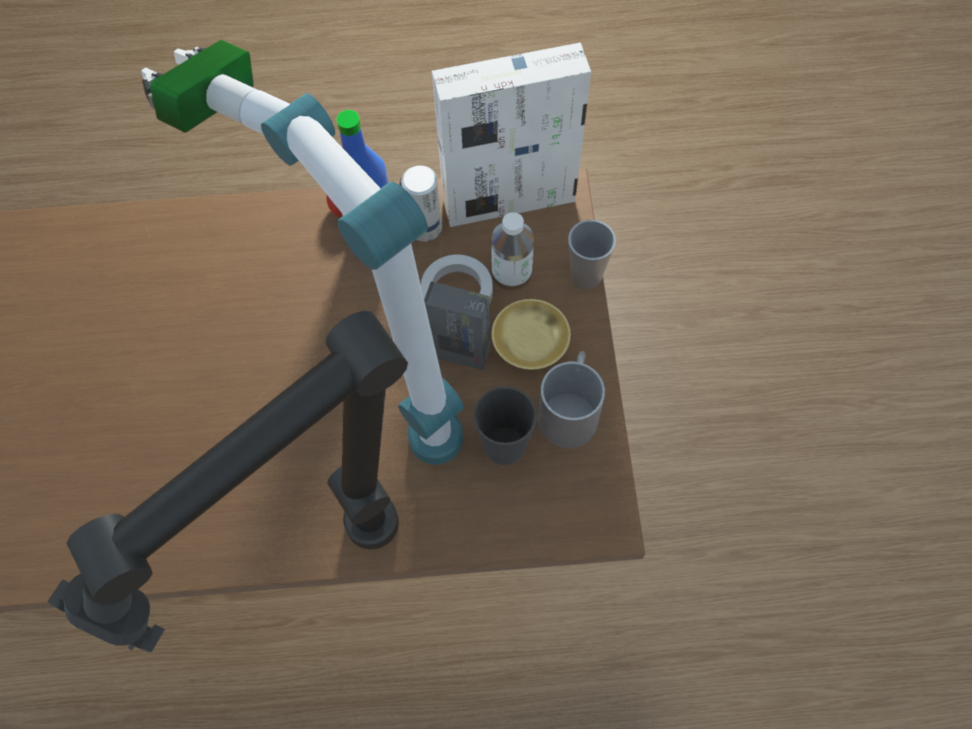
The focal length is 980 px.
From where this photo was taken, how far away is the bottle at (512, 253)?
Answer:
1.42 metres
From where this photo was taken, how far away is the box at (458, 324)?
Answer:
1.34 metres
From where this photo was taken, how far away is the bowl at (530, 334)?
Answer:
1.48 metres
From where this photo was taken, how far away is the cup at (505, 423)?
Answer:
1.40 metres
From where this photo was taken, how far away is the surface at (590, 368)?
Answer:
1.34 metres
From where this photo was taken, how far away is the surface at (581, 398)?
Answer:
1.43 metres
